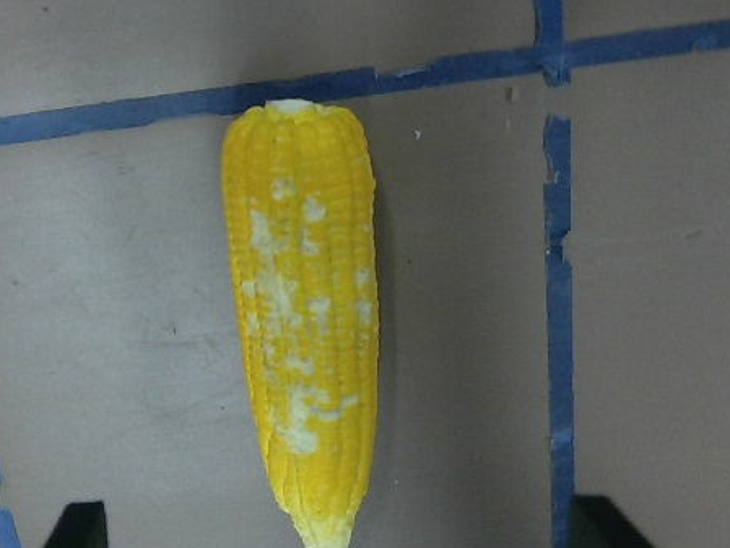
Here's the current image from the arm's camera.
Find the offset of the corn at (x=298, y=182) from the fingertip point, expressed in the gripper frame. Left: 0.5 centimeters, then up: 6.9 centimeters, then forward: 7.5 centimeters.
